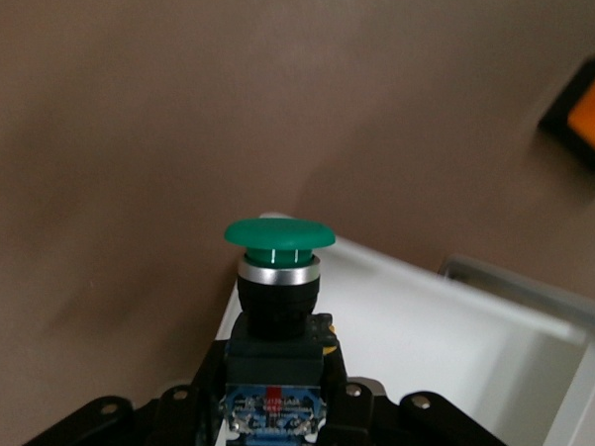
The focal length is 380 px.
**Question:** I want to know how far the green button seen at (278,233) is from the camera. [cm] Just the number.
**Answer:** 12.7

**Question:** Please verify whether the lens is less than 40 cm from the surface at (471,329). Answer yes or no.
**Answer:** yes

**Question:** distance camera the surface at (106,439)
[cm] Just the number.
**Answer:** 10.1

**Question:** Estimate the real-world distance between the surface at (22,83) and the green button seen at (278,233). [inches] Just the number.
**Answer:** 10.6

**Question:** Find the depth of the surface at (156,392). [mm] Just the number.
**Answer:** 324

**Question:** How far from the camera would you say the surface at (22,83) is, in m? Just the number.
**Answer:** 0.278

